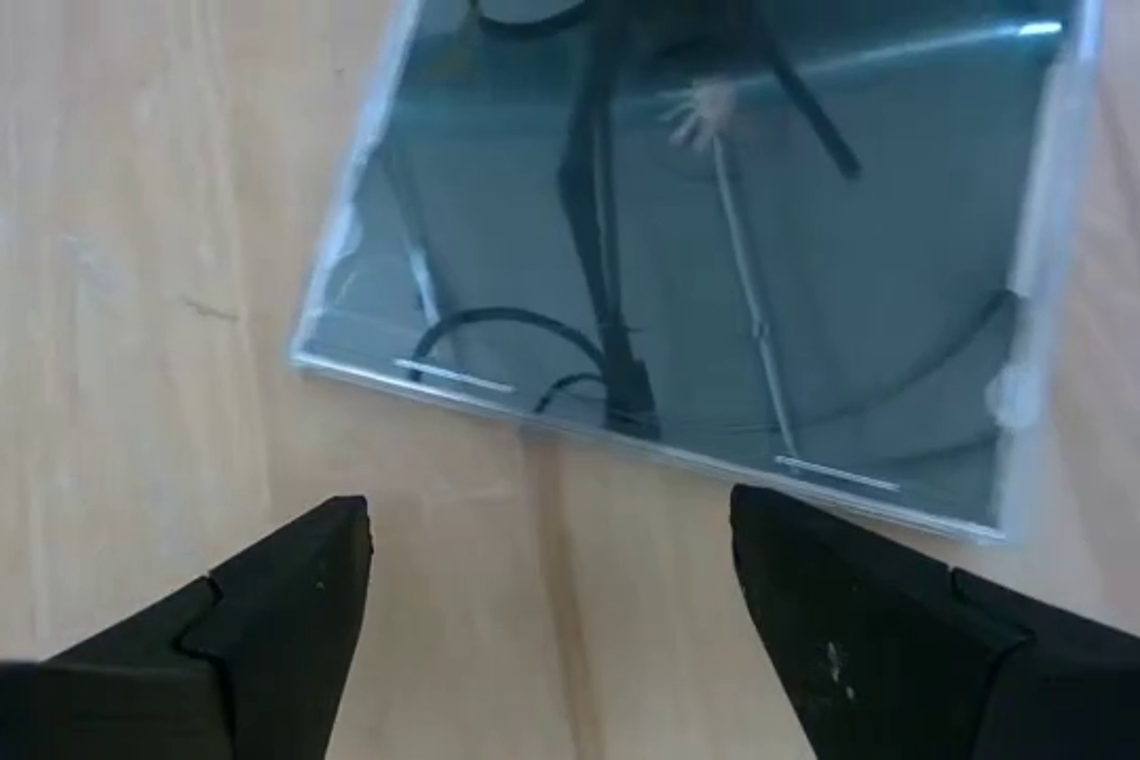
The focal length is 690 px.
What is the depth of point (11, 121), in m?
0.152
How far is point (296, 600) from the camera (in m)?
0.075
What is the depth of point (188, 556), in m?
0.130
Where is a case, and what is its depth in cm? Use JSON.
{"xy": [710, 233], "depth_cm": 13.3}
